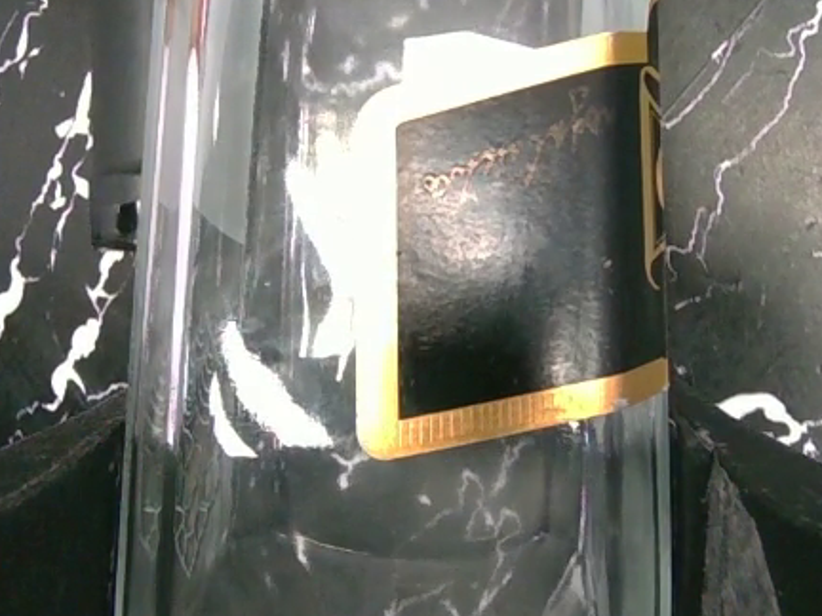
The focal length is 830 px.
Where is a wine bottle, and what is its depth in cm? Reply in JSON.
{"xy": [394, 554], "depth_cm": 9.1}
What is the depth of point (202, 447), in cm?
9.4
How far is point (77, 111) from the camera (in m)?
0.255
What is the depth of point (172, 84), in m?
0.100
